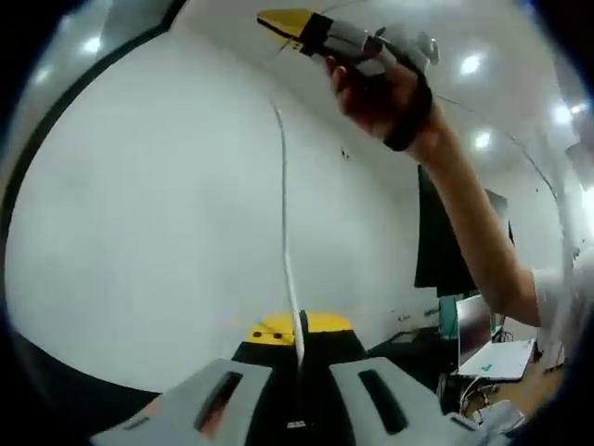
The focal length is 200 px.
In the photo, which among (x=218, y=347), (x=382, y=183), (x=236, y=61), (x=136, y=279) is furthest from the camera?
(x=382, y=183)

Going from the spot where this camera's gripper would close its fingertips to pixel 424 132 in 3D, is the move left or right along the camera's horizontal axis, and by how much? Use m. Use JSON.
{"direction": "right", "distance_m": 0.127}

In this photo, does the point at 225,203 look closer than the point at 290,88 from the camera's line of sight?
Yes

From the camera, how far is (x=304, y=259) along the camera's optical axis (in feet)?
3.052

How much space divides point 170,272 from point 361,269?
45.95 inches

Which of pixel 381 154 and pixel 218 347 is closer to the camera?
pixel 218 347

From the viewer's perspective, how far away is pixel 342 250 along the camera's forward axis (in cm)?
117.8

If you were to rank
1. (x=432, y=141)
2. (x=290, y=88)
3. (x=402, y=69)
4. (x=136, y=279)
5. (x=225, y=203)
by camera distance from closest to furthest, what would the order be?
1. (x=402, y=69)
2. (x=432, y=141)
3. (x=136, y=279)
4. (x=225, y=203)
5. (x=290, y=88)

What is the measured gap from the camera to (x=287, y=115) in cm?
111.5

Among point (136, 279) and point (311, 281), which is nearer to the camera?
point (136, 279)

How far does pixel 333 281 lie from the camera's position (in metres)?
1.047

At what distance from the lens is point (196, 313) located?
0.496m

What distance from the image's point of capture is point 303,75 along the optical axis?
1084 millimetres

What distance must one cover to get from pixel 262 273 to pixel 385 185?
1.947 m

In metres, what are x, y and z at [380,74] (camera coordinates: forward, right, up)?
(0.135, 0.076, 0.142)

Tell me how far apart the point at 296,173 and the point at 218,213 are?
52.7cm

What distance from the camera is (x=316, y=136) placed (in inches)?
51.67

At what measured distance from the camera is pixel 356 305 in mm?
1161

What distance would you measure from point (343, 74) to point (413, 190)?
2494mm

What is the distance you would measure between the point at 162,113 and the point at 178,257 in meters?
0.538

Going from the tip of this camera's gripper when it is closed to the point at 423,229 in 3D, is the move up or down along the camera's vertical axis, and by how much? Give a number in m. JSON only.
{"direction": "up", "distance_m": 0.037}

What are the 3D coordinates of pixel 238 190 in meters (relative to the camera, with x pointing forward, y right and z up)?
(0.738, -0.245, 0.133)

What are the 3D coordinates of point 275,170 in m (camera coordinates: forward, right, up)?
(0.920, -0.127, 0.258)

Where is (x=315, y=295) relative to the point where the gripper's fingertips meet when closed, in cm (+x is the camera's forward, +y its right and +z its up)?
(79.4, 6.9, -30.1)

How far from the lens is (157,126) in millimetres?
497

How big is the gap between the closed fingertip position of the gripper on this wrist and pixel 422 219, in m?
0.492

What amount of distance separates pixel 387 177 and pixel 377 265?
1.080m
